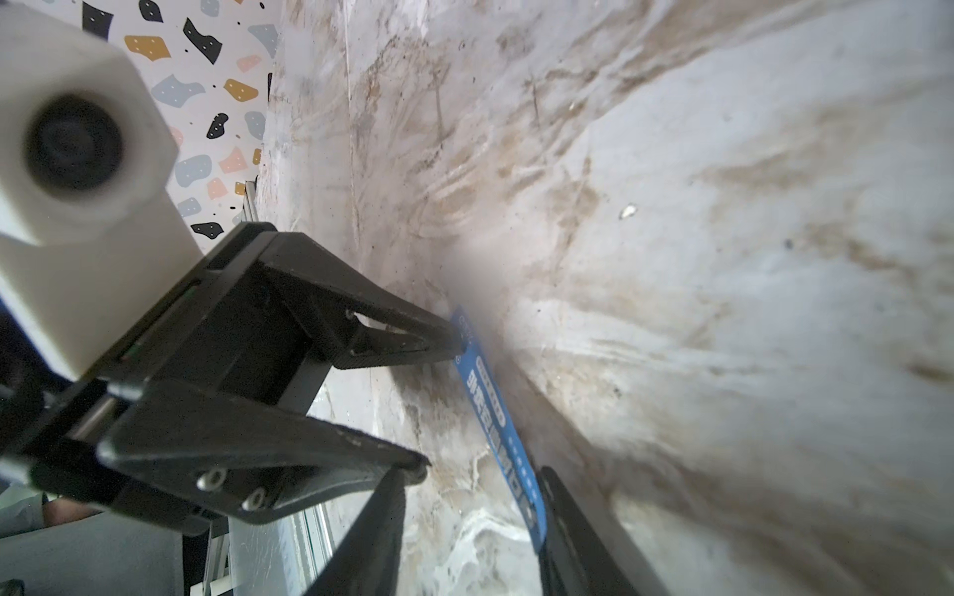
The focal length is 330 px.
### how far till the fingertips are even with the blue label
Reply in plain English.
About 1.2 inches.

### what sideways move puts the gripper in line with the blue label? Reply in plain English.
Should be 0.2 inches to the right.

